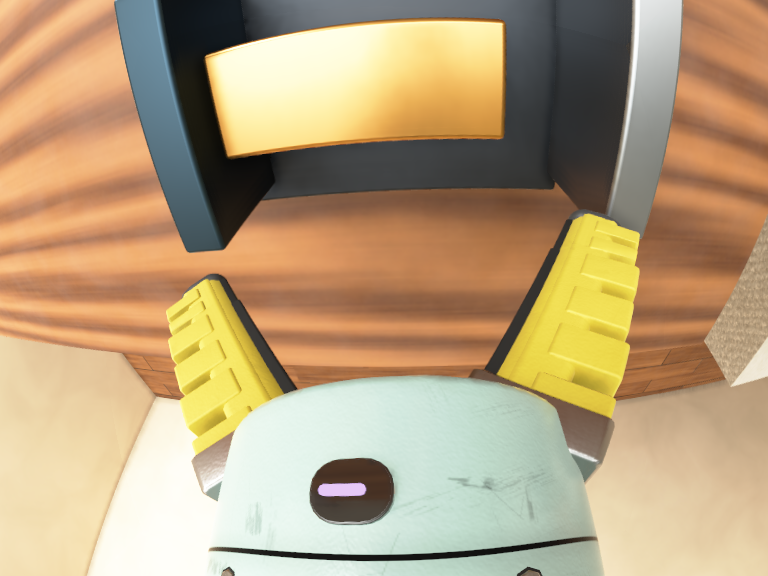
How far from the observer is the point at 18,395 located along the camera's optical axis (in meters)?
0.89

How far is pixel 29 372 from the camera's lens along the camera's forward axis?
96.8cm

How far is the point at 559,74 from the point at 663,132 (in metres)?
0.06

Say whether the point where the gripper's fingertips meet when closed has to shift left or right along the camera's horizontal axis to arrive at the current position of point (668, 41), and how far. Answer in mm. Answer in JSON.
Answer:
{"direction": "right", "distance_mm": 80}

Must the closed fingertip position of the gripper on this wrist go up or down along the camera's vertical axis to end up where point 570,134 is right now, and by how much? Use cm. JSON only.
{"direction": "up", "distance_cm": 5.9}

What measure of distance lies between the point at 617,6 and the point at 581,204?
76mm

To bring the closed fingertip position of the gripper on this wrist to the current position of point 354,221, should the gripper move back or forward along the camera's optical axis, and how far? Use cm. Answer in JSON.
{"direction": "forward", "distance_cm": 8.7}

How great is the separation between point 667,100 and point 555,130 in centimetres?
6.5

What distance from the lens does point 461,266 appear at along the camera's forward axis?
0.22 meters

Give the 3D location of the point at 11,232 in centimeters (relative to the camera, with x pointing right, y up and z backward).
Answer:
(-37.7, 5.6, -21.9)

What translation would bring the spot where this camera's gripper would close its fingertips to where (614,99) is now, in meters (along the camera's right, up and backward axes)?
(0.069, 0.056, 0.033)

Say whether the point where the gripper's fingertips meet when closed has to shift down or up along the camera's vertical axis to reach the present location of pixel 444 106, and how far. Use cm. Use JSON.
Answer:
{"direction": "up", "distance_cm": 5.2}

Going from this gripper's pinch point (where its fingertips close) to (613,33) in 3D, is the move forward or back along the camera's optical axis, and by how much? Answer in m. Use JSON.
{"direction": "back", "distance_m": 0.043}

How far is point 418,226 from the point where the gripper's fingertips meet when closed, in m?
0.09

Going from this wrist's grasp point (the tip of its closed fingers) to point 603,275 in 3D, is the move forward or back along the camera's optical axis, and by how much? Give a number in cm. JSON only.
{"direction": "back", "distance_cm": 4.4}

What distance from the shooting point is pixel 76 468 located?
44.30 inches

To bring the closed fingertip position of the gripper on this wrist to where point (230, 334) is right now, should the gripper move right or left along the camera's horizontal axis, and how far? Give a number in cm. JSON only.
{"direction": "left", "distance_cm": 4.4}

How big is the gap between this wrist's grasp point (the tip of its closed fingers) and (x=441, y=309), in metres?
0.13

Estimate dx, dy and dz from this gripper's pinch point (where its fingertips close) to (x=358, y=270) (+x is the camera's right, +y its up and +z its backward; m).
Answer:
(-0.020, 0.007, -0.109)

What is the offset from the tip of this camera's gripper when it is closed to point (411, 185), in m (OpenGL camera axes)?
(0.010, 0.046, -0.052)
